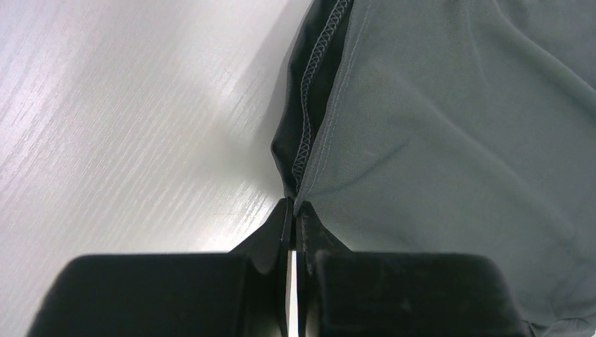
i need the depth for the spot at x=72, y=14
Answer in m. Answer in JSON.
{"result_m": 0.121}
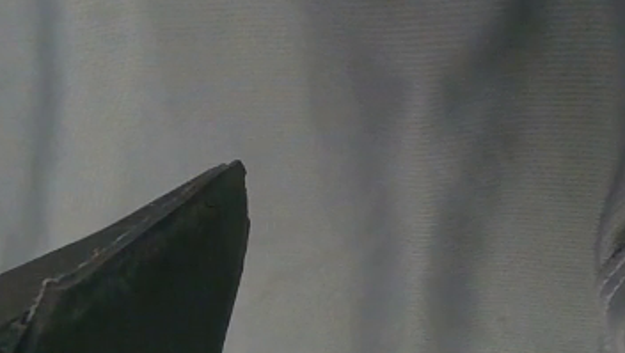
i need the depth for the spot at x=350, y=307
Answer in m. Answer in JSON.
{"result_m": 0.203}
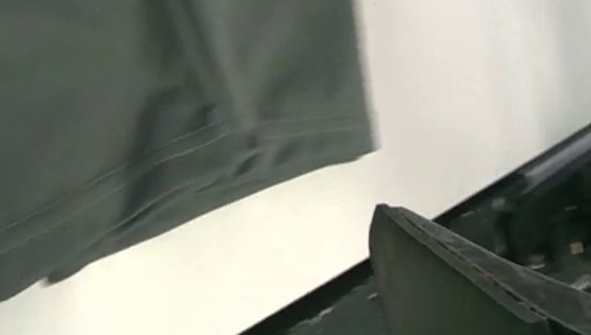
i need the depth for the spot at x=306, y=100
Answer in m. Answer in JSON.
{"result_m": 0.313}
